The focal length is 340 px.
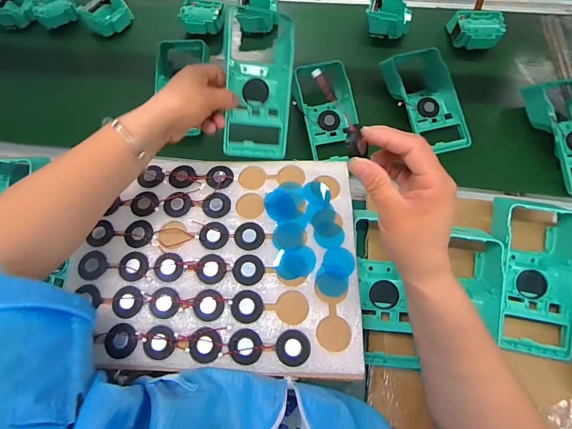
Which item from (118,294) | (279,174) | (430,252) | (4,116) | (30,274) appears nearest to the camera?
(430,252)

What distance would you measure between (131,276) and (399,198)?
290 mm

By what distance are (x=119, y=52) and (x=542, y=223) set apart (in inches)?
33.38

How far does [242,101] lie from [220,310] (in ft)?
0.823

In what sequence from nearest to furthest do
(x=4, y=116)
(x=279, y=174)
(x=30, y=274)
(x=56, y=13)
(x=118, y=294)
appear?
(x=30, y=274), (x=118, y=294), (x=279, y=174), (x=56, y=13), (x=4, y=116)

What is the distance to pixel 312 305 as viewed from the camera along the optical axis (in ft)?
1.177

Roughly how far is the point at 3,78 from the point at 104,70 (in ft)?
0.826

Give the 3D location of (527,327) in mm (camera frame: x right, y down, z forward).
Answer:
(288, 136, 431)

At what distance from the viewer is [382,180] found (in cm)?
27.6

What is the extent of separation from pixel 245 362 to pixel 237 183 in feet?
0.674

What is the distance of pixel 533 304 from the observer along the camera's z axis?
0.430 metres

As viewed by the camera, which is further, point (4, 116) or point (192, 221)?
point (4, 116)

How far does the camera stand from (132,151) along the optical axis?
1.068 ft

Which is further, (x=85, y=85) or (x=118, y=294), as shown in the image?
(x=85, y=85)

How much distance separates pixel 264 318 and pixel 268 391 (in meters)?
0.075

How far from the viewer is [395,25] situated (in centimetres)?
62.1

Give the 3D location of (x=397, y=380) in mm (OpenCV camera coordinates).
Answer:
(128, 193, 402)

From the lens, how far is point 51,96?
772 millimetres

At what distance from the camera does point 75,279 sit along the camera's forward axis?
36.8cm

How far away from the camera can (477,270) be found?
0.454 metres

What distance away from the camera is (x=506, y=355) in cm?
42.5

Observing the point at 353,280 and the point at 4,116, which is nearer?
the point at 353,280

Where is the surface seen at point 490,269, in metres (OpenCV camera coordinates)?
(0.248, 0.067, 0.433)
